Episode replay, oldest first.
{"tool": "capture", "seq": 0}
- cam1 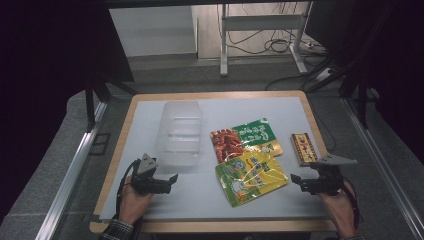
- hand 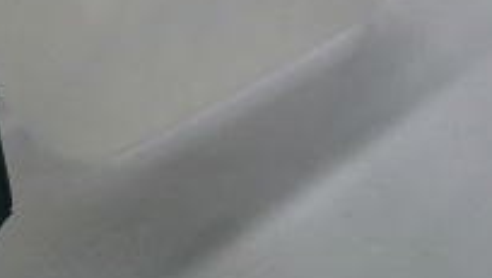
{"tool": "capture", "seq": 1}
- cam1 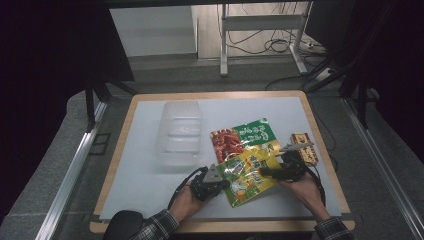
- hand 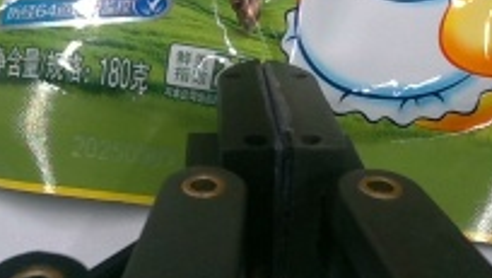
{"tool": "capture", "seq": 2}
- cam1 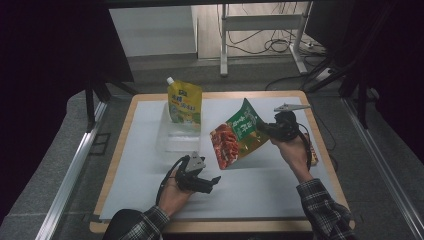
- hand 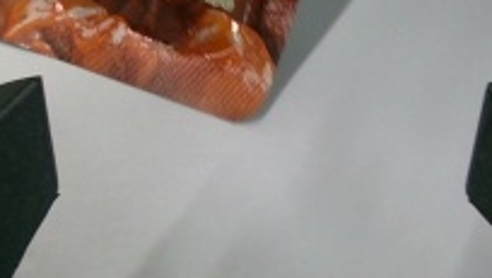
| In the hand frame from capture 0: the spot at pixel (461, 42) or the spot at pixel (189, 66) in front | The spot at pixel (189, 66). |
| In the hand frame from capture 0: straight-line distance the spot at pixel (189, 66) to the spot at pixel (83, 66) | 3.2 centimetres. |
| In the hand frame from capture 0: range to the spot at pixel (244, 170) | 15.6 centimetres. |
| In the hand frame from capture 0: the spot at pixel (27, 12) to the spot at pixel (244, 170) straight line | 7.9 centimetres. |
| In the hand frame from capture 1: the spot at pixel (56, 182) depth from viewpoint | 10.4 centimetres. |
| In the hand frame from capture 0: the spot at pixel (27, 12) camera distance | 9.7 centimetres. |
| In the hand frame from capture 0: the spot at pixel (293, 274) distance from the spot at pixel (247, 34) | 6.6 centimetres. |
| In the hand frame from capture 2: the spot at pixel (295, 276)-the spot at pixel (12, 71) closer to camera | The spot at pixel (295, 276). |
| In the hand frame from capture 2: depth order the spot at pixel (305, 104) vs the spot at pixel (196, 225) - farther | The spot at pixel (305, 104). |
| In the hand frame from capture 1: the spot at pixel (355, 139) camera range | 10.1 centimetres. |
